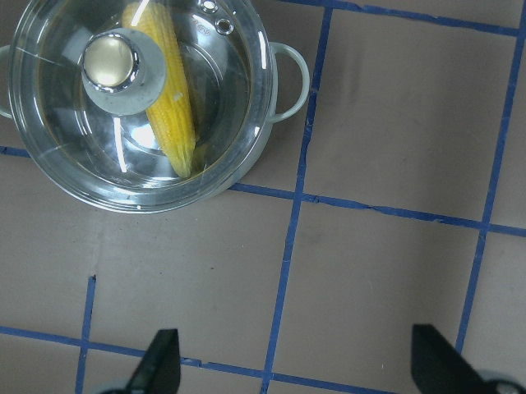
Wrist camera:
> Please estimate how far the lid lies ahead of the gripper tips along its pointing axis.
16.2 centimeters
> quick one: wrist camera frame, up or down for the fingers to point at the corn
Up
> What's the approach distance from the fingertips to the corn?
24.4 centimeters
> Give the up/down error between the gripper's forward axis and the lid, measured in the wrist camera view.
12.0 centimeters up
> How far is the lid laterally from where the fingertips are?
11.3 centimeters to the left
